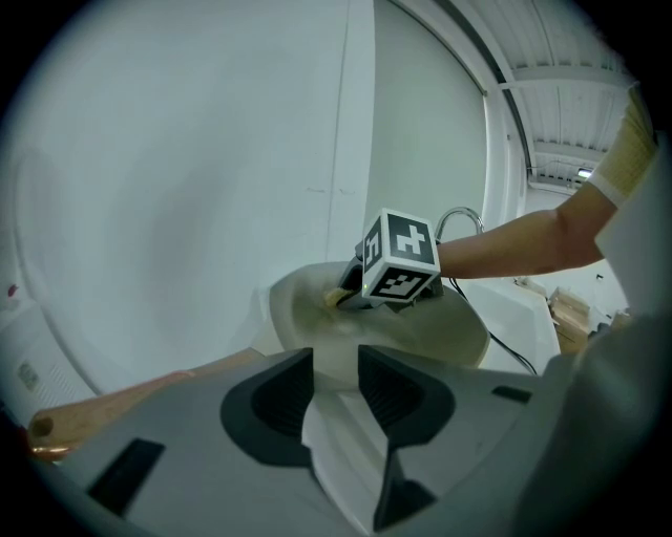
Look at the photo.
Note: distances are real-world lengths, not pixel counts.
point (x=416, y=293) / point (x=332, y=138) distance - 33.6 cm.
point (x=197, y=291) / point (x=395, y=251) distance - 36.1 cm.
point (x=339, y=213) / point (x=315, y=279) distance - 15.7 cm.
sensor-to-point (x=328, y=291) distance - 32.3 cm.
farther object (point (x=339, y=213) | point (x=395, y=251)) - Point (x=339, y=213).
